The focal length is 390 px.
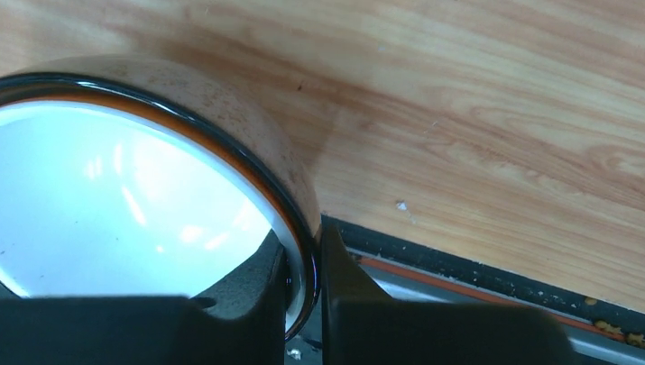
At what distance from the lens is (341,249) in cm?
11.3

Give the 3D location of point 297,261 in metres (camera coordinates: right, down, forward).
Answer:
(-0.007, 0.023, 0.111)

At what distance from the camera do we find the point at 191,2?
14.7 centimetres

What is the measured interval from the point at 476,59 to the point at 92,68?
13.0 cm

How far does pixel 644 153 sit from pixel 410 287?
0.13 meters

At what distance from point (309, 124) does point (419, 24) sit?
0.06 metres

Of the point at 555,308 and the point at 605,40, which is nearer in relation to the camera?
the point at 605,40

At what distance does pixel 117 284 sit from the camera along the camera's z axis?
16.2cm

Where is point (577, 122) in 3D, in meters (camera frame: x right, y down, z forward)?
(0.105, -0.025, 0.158)

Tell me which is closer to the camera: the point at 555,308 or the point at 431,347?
the point at 431,347

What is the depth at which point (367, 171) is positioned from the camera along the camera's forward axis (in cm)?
18.1

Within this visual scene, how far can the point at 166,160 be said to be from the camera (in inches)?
6.33

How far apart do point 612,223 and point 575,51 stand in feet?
0.30

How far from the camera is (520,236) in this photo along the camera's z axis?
0.19 meters

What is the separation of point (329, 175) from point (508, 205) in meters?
0.09

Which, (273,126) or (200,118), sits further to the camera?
(273,126)

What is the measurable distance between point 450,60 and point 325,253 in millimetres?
92

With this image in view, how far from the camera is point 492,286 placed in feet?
0.72

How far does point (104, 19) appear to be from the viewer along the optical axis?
15.4 centimetres

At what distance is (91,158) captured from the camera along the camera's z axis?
149mm

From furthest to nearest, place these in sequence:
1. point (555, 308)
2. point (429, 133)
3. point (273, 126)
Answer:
point (555, 308) → point (429, 133) → point (273, 126)

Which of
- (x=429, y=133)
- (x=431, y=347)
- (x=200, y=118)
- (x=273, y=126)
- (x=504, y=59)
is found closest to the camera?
(x=431, y=347)

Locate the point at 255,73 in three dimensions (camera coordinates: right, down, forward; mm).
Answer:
(-28, -45, 160)
